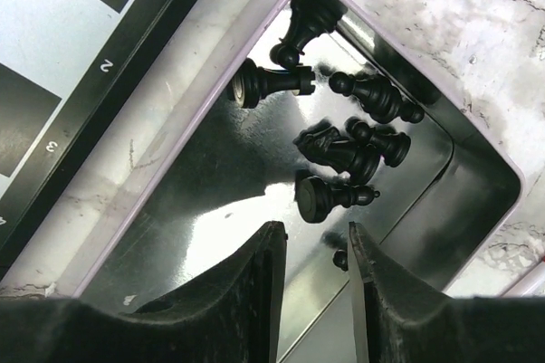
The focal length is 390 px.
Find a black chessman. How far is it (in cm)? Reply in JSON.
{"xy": [384, 104], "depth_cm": 15.2}
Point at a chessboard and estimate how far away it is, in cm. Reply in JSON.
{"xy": [53, 23], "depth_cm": 11.1}
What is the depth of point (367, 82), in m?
0.15
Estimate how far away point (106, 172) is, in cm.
14.7
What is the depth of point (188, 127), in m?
0.10
